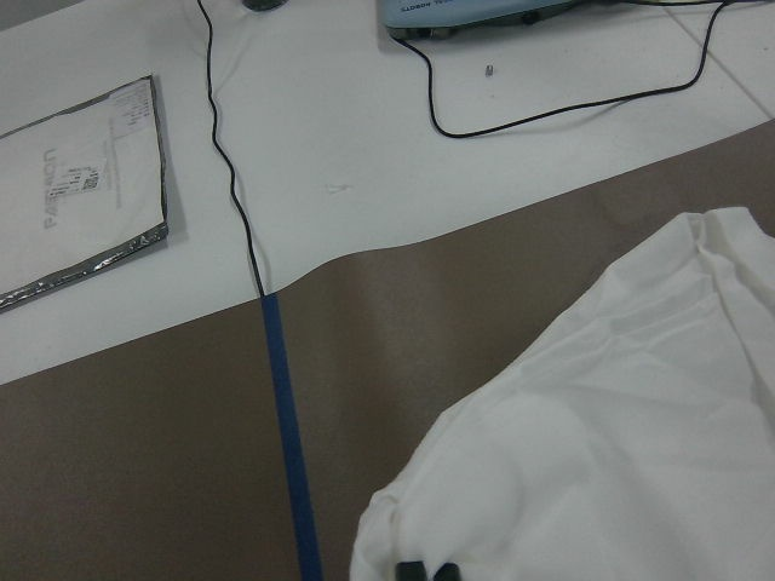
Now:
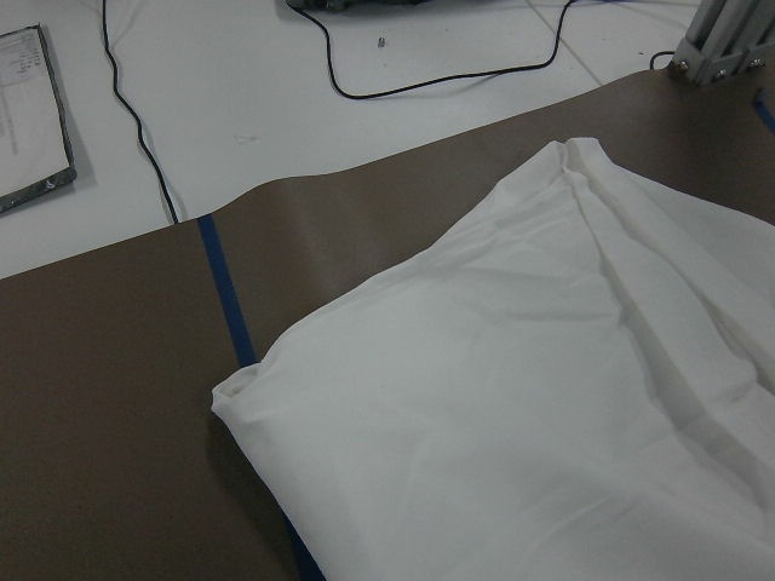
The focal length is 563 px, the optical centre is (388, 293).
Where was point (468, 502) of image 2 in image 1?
out of view
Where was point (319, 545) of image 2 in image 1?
out of view
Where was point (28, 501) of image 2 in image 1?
out of view
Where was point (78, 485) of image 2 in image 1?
out of view
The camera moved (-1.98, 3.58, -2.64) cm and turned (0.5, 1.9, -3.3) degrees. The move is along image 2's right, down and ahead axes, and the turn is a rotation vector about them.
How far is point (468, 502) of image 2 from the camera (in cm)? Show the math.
In image 1: out of view, so can't triangulate
Depth ≈ 27.8 cm
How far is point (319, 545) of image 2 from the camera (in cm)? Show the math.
In image 1: out of view, so can't triangulate
Depth ≈ 25.5 cm
